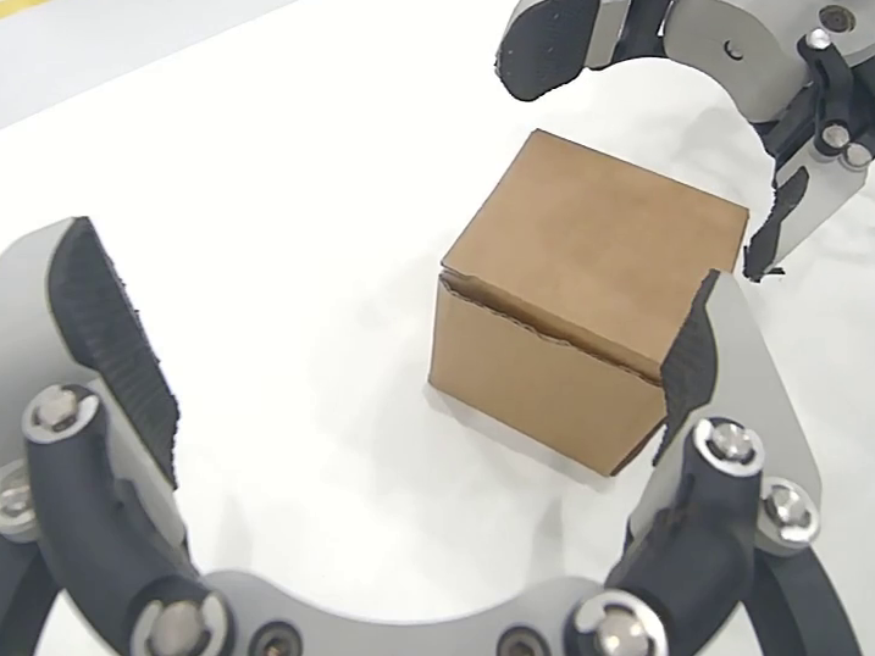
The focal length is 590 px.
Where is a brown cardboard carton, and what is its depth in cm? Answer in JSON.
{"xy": [571, 281], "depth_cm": 17.9}
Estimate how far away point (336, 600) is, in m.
0.203
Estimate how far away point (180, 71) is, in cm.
38.4
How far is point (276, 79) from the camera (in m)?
0.378
